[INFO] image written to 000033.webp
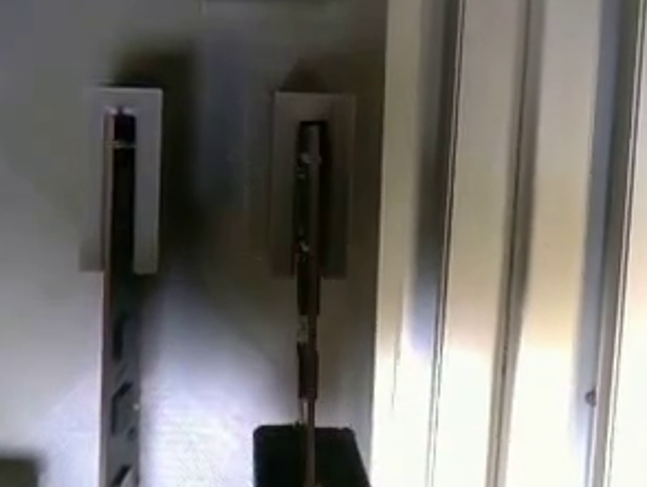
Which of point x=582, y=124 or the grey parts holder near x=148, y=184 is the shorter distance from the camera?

the grey parts holder near x=148, y=184

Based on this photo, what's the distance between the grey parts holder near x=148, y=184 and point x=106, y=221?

About 1.2 centimeters apart.

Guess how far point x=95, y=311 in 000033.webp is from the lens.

Its depth is about 18.5 centimeters.

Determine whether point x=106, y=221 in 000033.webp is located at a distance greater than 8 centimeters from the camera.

Yep

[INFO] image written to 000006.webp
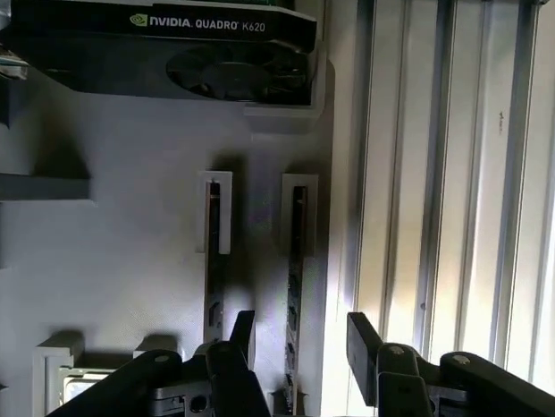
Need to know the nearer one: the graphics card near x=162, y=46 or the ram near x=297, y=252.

The graphics card, by the look of it.

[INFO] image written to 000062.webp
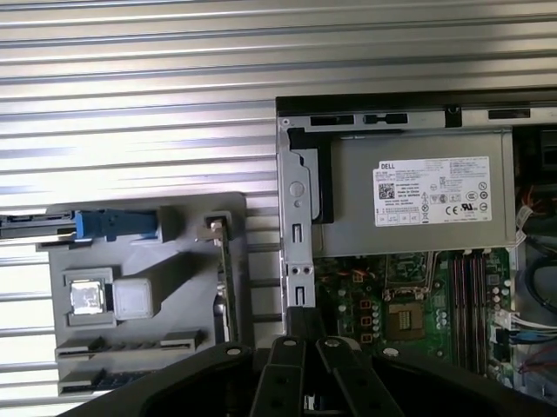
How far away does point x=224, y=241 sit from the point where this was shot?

Around 30.4 centimeters.

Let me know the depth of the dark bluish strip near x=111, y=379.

Roughly 36.7 centimeters.

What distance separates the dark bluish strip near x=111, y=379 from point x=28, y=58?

approx 36.3 centimeters

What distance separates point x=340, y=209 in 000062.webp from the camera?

Maybe 22.3 centimeters.

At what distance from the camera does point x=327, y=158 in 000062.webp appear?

Somewhere near 21.0 centimeters.

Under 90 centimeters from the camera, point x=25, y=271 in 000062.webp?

Yep

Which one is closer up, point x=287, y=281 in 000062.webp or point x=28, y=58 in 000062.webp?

Point x=287, y=281 in 000062.webp, I think.

